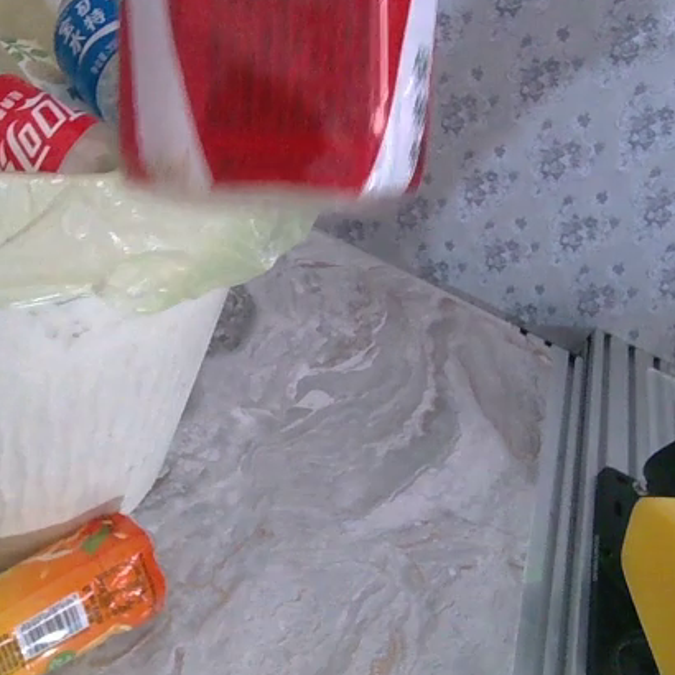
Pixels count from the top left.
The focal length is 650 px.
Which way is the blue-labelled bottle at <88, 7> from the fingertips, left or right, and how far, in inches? left: 4.4 in
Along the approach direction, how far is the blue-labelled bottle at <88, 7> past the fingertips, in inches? 11.8 in
